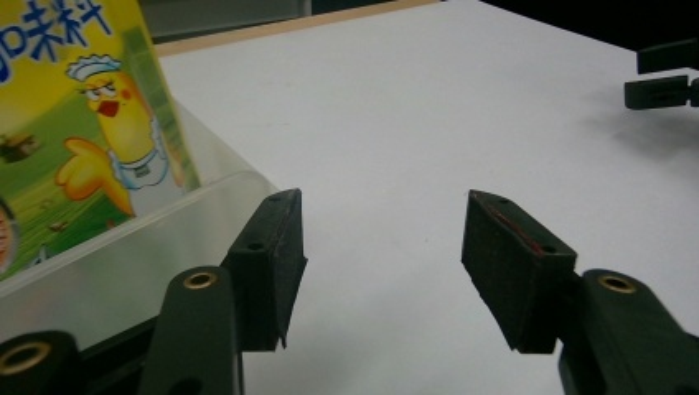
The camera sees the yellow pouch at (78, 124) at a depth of 0.125 m.
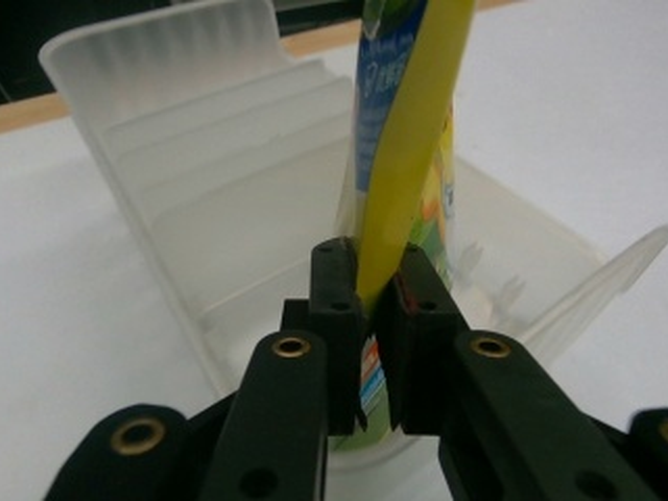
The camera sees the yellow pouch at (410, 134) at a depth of 0.078 m.
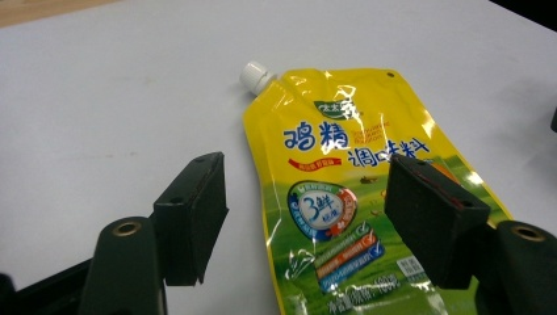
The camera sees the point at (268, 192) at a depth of 0.160 m.
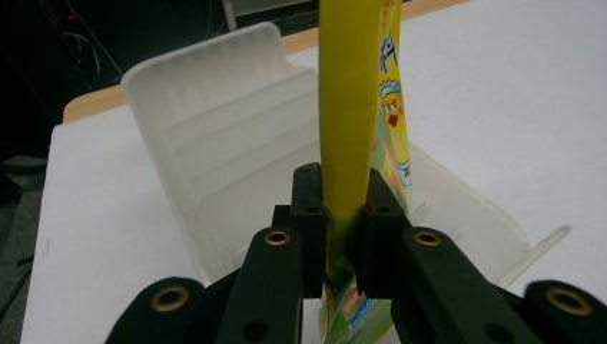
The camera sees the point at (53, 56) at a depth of 1.224 m.
